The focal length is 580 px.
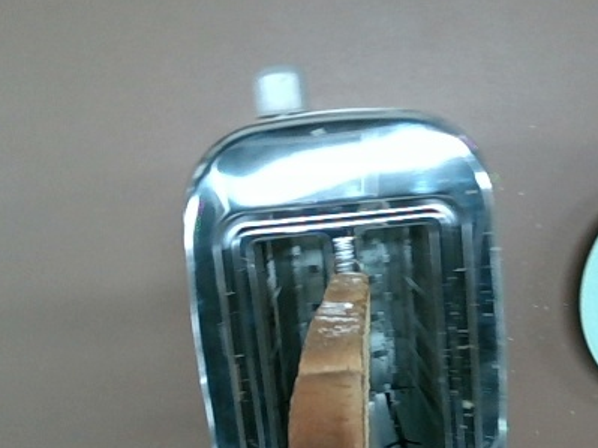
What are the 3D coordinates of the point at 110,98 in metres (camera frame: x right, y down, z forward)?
(-0.138, -0.092, 0.458)

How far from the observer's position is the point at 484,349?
0.911 ft

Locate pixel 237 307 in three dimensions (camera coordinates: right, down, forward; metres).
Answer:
(-0.029, 0.041, 0.281)

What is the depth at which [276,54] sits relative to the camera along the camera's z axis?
1.483ft

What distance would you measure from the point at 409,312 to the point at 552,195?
22.8 centimetres

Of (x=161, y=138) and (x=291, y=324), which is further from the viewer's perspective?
(x=161, y=138)

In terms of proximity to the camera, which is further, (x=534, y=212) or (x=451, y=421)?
(x=534, y=212)

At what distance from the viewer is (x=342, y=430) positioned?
0.435 ft

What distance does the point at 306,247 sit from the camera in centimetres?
28.1

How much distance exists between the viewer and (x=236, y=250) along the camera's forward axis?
0.279 m

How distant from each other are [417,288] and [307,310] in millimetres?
56

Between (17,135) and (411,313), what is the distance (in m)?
0.334

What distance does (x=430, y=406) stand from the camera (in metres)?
0.288

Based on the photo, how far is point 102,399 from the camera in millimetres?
473

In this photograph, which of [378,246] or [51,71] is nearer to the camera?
[378,246]

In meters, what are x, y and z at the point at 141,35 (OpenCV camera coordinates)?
(-0.113, -0.137, 0.455)

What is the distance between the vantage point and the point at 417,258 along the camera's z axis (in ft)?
0.931

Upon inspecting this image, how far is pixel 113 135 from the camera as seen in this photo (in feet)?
1.510

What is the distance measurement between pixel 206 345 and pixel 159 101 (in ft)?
0.774

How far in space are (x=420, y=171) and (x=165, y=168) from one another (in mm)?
245

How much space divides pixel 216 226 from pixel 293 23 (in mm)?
231
